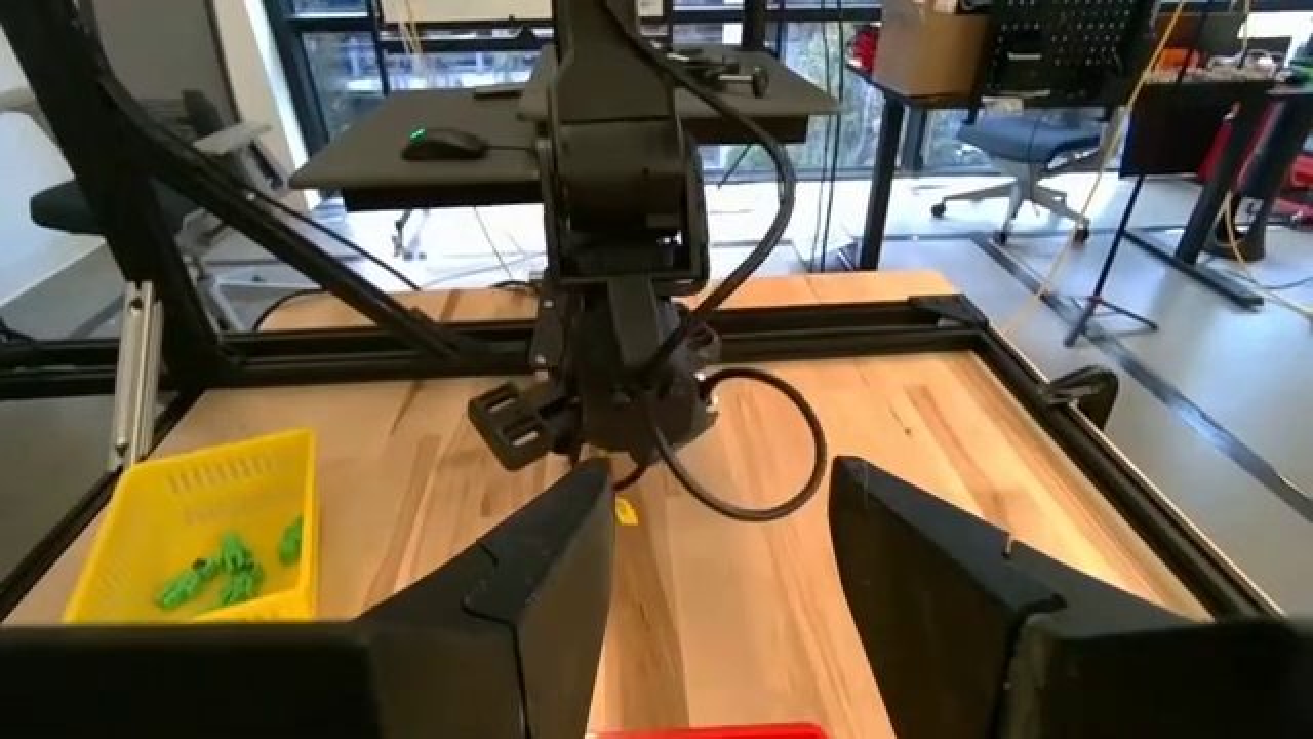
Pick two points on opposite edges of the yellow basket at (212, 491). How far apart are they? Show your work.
True size: about 12.3 cm
Edges: (100, 528), (317, 524)
Size in pixels = sqrt((317 - 100)^2 + (528 - 524)^2) = 217 px
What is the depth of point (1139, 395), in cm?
207.2
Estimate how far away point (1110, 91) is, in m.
2.024
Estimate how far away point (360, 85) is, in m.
3.174
